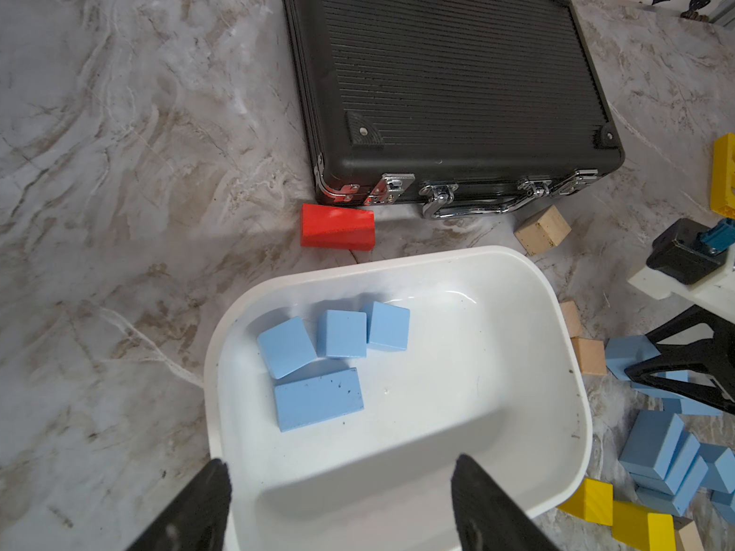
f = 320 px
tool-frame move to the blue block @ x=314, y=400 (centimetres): 2 left, 7 down and 10 forward
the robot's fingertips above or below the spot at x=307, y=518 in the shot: above
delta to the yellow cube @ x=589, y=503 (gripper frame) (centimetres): 20 right, 17 down and 9 forward
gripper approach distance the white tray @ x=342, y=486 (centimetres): 8
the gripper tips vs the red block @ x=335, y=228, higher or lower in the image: lower
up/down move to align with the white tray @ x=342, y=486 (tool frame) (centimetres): 13 down
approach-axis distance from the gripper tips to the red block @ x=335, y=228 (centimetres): 18
